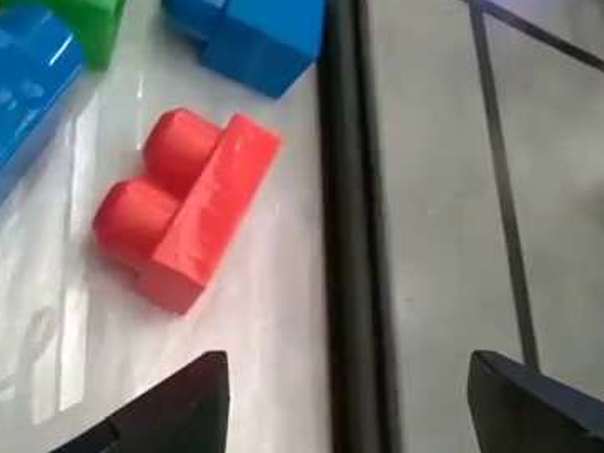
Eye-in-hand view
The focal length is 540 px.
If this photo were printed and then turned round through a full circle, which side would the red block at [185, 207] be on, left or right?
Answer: left
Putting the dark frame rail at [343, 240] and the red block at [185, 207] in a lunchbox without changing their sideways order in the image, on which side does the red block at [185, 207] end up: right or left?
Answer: left
